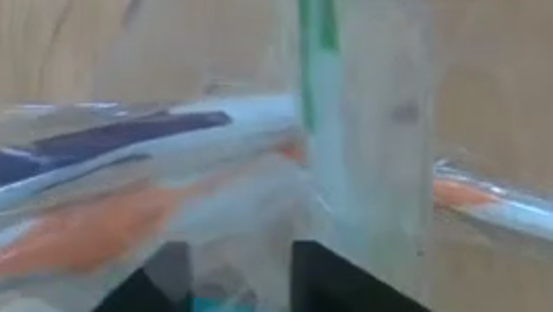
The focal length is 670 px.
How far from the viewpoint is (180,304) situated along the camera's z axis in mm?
82

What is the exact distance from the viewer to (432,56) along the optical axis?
197mm

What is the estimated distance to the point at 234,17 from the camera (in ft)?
0.654

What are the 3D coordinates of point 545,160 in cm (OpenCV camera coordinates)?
(7.2, 0.1, 19.3)

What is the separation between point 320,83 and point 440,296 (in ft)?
0.219

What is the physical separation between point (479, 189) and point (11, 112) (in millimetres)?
137

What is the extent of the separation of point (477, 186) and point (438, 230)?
1.6cm

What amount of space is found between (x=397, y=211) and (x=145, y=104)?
0.255 ft

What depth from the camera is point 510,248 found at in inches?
7.51

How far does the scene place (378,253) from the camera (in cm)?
18.9

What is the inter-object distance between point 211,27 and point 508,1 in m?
0.084

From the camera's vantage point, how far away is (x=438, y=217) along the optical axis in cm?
19.2

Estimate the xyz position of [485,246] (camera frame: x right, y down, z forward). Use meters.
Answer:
(0.055, 0.024, 0.191)

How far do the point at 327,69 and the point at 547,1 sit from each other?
0.064m

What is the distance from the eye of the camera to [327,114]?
193 mm

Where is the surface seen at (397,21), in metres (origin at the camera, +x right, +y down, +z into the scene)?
(0.034, -0.039, 0.199)

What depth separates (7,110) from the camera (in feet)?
0.642

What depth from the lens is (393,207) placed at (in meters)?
0.191
